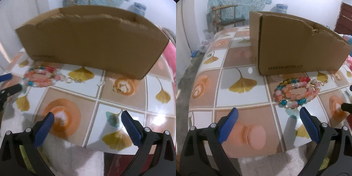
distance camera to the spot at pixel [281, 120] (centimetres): 11.5
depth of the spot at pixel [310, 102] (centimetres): 13.4
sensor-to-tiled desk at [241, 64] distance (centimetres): 18.1
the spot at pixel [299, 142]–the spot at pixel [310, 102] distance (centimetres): 7.6
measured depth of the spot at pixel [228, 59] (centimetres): 19.1
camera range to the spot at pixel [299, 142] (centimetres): 9.4
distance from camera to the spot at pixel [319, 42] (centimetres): 10.9
